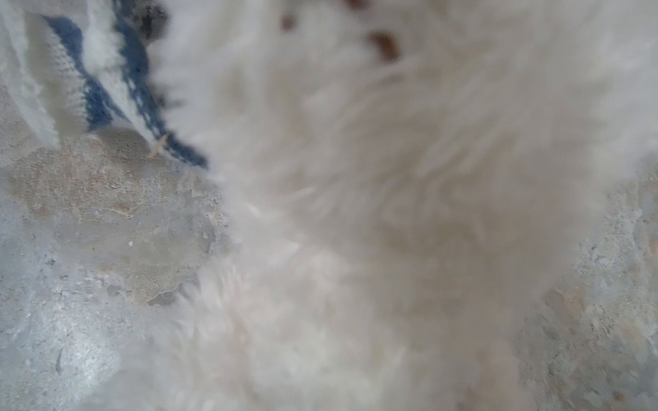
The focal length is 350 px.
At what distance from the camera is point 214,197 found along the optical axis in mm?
168

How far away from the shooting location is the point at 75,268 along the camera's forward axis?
0.504ft

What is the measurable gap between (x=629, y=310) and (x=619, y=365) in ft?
0.089

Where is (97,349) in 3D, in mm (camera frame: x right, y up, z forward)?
(-92, -53, 144)

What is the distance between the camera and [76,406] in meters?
0.138

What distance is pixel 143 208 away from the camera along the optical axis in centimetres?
16.4

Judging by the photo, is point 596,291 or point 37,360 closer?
point 37,360

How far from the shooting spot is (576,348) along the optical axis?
15.8 centimetres

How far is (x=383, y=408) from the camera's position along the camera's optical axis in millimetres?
60

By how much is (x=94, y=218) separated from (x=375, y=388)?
152mm

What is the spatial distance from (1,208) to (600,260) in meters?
0.283

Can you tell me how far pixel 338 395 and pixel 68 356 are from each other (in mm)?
133

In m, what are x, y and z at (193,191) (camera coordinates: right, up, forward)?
(-0.063, 0.006, 0.168)

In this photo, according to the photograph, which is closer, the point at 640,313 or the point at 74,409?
the point at 74,409

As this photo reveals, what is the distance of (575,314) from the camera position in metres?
0.163

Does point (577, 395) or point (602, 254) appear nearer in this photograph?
point (577, 395)

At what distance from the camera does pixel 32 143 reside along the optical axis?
17.0 cm

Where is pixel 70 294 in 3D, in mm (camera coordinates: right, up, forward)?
(-106, -34, 150)

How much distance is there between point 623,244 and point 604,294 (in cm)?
3.1

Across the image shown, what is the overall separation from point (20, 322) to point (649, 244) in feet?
0.974

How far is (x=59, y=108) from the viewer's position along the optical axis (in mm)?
123
